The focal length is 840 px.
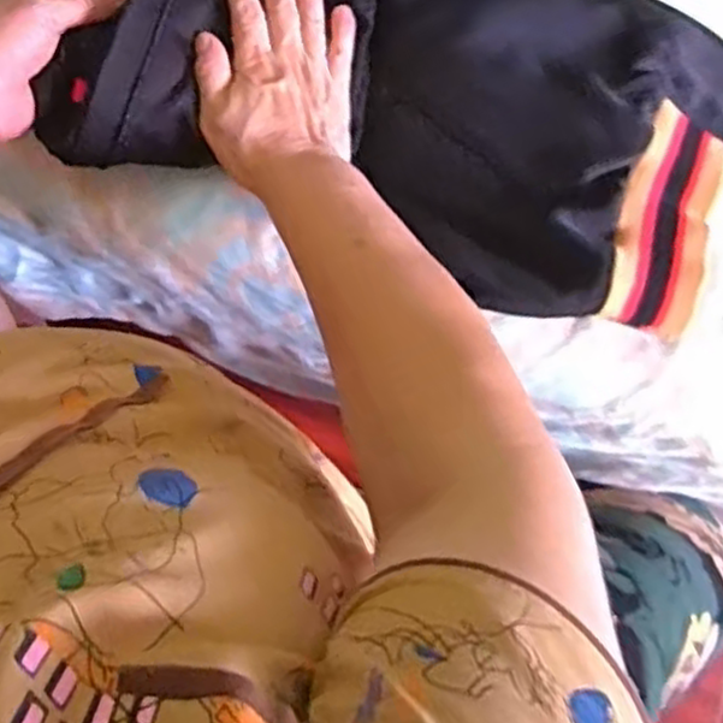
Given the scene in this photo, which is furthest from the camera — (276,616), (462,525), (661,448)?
(661,448)

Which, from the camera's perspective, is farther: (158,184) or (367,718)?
(158,184)

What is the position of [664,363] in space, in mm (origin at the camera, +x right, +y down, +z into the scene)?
(190, -4, 569)

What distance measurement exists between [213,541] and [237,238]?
1.069ft

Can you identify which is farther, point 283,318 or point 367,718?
point 283,318

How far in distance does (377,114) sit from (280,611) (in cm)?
37.7

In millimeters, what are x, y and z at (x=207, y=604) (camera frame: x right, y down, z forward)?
(-44, 66, 249)

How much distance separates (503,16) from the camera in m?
0.54

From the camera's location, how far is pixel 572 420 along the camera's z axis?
0.61 metres

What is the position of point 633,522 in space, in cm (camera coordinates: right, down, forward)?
(19.2, 10.9, 66.5)

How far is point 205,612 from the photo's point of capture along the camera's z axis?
0.25m

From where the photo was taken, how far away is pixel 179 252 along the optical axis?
0.57 m

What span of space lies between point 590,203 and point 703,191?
0.252 ft

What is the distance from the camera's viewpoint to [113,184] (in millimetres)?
542

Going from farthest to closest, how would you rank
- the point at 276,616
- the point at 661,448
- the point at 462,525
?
the point at 661,448 → the point at 462,525 → the point at 276,616

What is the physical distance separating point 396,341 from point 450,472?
7.3cm

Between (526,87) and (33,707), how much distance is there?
45.9cm

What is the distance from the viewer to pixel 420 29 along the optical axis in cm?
54.8

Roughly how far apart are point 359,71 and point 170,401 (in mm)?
288

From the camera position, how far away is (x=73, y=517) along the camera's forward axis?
264 mm

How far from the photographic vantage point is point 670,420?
1.906ft

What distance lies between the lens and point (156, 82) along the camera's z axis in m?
0.48

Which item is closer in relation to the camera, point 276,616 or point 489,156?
point 276,616
